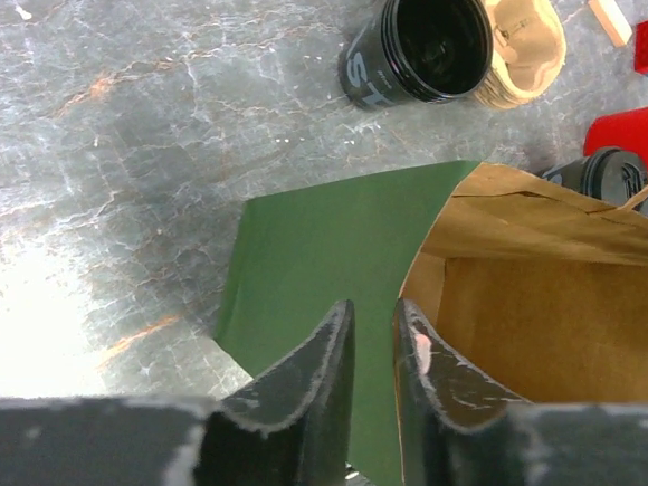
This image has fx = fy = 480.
To line up with the black lid, the gripper must shift right.
In the gripper's forward direction, the gap from the tips to the black lid measures 260 mm.
